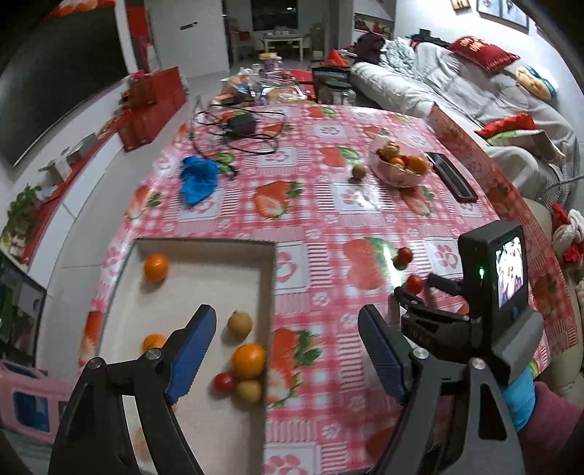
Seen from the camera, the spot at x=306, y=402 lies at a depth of 18.4 cm.
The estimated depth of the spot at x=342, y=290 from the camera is 25.4 cm.
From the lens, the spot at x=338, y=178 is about 36.8 cm away.
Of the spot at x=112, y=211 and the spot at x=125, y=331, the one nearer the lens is the spot at x=125, y=331.
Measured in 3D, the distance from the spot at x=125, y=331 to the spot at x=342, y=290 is 28.0 cm.
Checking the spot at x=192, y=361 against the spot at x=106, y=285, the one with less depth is the spot at x=192, y=361.
